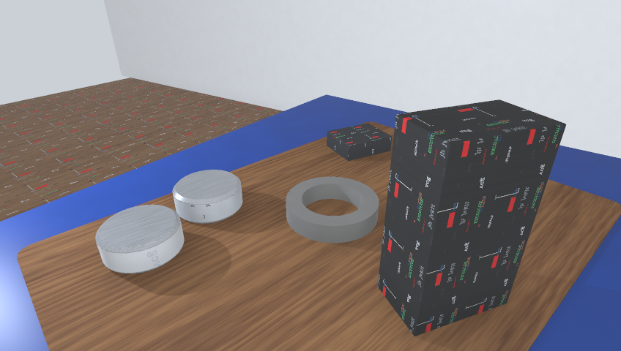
**Question:** What distance separates the box seen at column 358, row 141 from the camera? (in meters)
**Answer:** 0.62 m or so.

**Question:** What's the range from the camera to the can seen at column 140, row 238? (in meters)
**Answer:** The can seen at column 140, row 238 sits about 0.39 m away.

**Question:** Tell which is farther away: the spot at column 473, row 237 or the spot at column 168, row 246.
**Answer:** The spot at column 168, row 246 is the more distant one.

**Question:** How far is the spot at column 315, row 227 to the box seen at column 358, row 141? (in meters)
**Answer:** About 0.23 m, straight-line.

